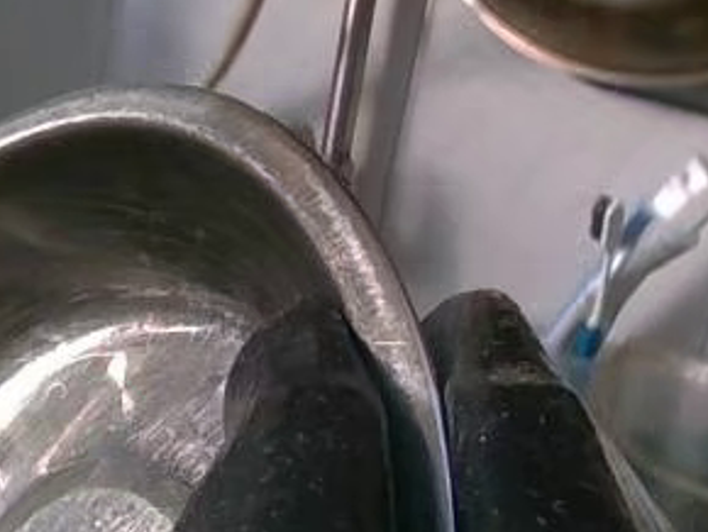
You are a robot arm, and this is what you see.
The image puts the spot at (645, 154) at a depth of 20.9 in.
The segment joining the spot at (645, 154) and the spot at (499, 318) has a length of 18.3 in.
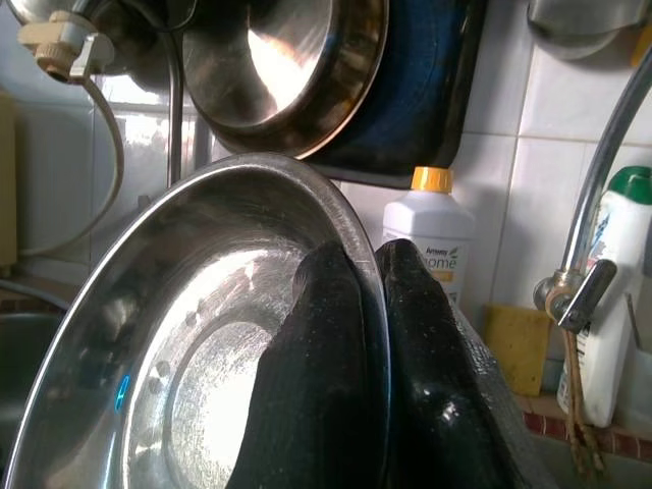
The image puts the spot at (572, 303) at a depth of 14.4 in.
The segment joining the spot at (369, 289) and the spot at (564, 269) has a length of 15.8 in.
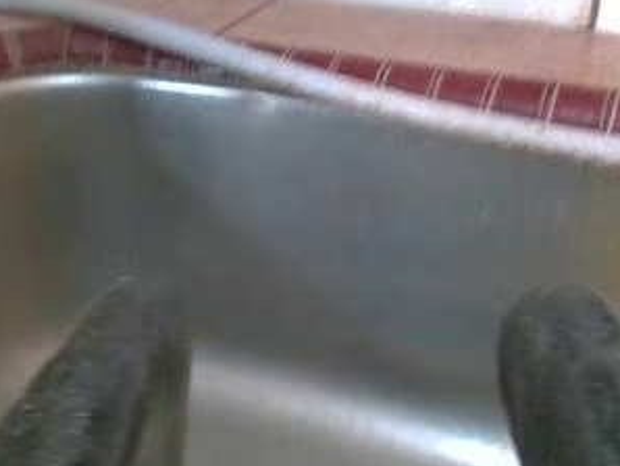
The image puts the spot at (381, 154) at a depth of 11.4 in.
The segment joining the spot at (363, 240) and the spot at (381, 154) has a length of 1.4 in.
